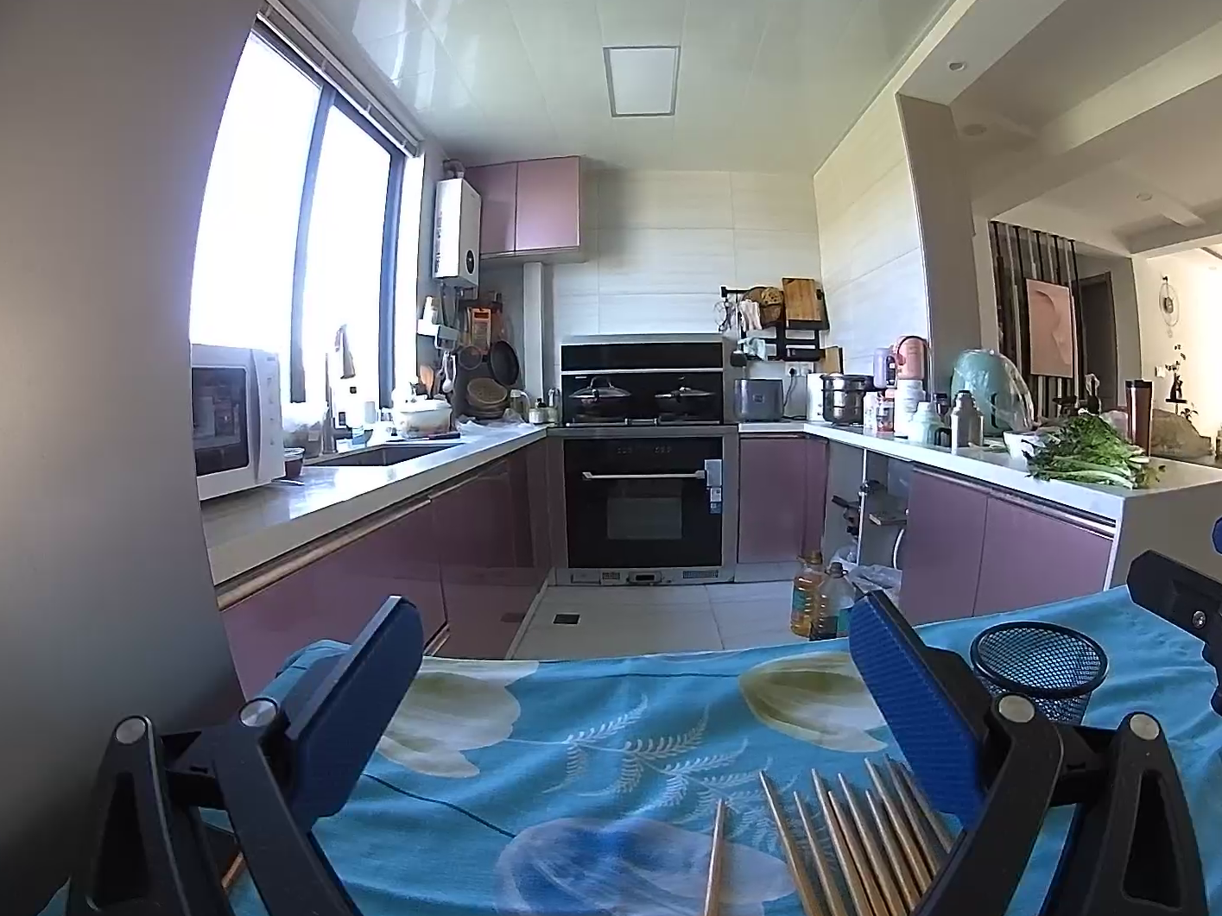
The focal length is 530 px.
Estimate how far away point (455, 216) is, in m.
2.388
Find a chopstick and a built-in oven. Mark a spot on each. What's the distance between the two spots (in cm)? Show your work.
Chopstick: at (718, 836), depth ≈ 21.3 cm
Built-in oven: at (651, 501), depth ≈ 254.8 cm
Difference across the image ≈ 6.4 cm
Depth difference = 254.8 - 21.3 = 233.5 cm
Total distance = sqrt(difference across the image^2 + depth difference^2) = sqrt(6.4^2 + 233.5^2) = 233.6 cm
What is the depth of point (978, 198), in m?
2.804
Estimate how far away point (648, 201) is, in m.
2.961
